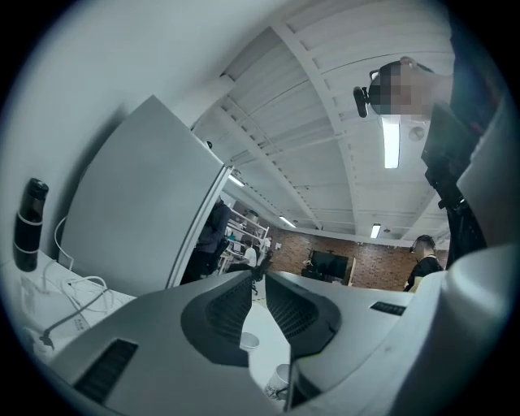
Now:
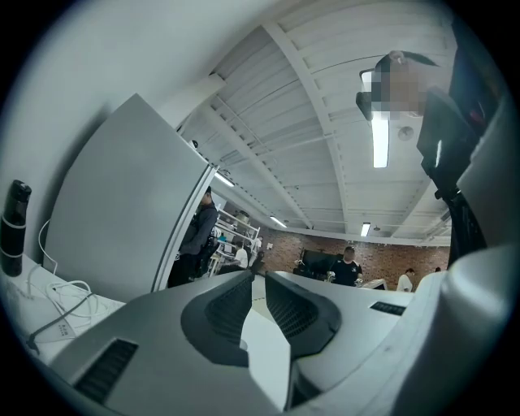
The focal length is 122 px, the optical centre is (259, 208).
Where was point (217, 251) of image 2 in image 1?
[226, 250]
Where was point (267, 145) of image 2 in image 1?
[278, 145]
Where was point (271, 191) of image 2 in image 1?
[281, 191]
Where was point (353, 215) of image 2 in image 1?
[363, 216]
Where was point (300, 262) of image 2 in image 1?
[308, 262]
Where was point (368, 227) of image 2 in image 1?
[378, 228]
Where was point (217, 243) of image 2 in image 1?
[227, 242]
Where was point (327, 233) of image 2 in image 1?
[337, 234]
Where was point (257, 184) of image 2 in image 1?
[266, 184]
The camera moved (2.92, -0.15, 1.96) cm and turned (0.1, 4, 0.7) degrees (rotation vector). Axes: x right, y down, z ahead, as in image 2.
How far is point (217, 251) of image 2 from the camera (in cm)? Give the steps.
Same point in image 1: (226, 250)
Lens distortion: small
Without the rotation = (226, 250) rotated by (-0.1, -4, -0.7) degrees = (217, 252)
Disparity in y = 252 - 251 = 1 px, too small to triangulate
Depth: about 312.8 cm
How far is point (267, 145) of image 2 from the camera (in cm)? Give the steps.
Same point in image 1: (278, 145)
Lens distortion: small
Without the rotation = (278, 145) rotated by (-0.1, -4, -0.7) degrees = (269, 146)
Disparity in x = 269 - 267 = 2 px, too small to triangulate
Depth: about 216.4 cm
